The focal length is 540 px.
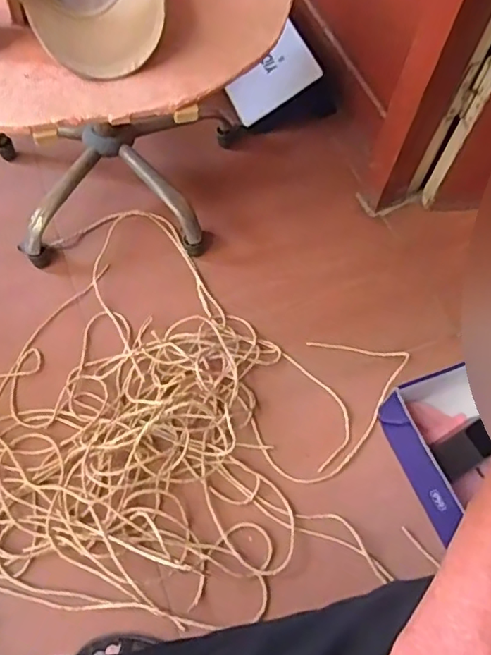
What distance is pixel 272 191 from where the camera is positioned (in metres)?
1.070

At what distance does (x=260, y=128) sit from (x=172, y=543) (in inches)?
32.56

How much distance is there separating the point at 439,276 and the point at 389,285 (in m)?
0.092

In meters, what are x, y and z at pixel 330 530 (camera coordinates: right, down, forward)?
(0.122, 0.296, 0.793)

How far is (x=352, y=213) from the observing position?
1074mm

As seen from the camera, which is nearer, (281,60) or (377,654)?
(377,654)

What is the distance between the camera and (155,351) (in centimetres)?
85.9

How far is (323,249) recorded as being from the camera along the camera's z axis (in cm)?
104.7

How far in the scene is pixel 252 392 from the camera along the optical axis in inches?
34.46

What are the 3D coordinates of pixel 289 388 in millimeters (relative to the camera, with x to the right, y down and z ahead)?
(68, 99, 887)

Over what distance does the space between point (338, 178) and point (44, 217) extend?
566 mm

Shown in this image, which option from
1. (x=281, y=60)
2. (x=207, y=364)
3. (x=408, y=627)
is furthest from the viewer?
(x=281, y=60)

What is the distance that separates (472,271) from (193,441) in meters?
0.610

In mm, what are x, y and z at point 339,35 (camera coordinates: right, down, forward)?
(179, -570, 1101)

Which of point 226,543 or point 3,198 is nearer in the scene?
point 226,543

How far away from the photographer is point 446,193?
1044 mm

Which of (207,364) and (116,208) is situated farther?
(116,208)

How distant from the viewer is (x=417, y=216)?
3.521 feet

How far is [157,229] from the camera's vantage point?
1.002 m

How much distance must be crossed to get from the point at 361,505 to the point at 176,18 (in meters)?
0.713

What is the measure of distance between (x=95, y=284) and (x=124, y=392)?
20.9cm

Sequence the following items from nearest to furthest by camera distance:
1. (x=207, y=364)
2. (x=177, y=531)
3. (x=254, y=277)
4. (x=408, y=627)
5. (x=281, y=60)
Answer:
(x=408, y=627) → (x=177, y=531) → (x=207, y=364) → (x=254, y=277) → (x=281, y=60)

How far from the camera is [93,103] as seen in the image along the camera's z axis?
617mm
